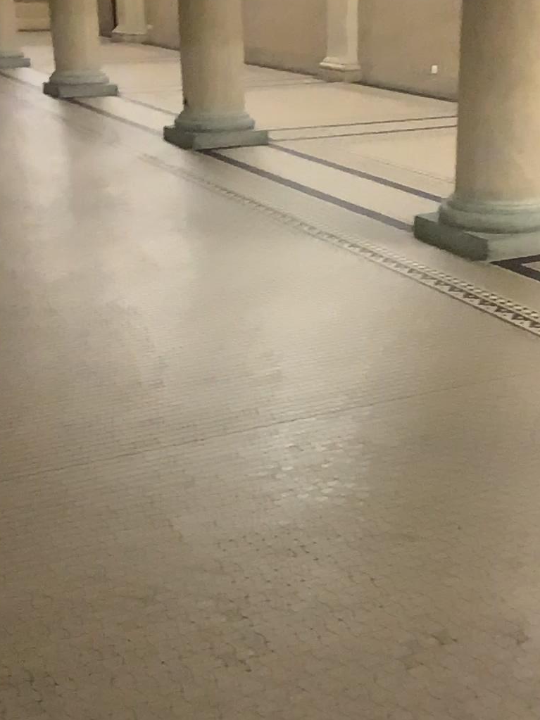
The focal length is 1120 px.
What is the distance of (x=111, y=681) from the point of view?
2473 mm

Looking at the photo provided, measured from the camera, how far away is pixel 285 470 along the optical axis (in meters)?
3.45

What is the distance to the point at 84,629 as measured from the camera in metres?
2.66

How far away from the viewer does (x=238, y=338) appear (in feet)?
14.9

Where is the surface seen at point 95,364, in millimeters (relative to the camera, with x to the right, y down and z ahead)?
(-661, 20, 4289)

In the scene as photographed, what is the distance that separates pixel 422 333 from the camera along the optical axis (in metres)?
4.61

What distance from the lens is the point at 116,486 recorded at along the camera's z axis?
3.36 m

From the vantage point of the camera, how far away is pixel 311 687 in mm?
2439

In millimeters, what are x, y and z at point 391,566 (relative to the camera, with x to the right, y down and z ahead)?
(313, 532, 2909)

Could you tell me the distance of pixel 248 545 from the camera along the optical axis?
3.03m

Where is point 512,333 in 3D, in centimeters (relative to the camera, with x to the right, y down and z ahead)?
(101, -11, 462)

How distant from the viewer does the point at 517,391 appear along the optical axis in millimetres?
4030
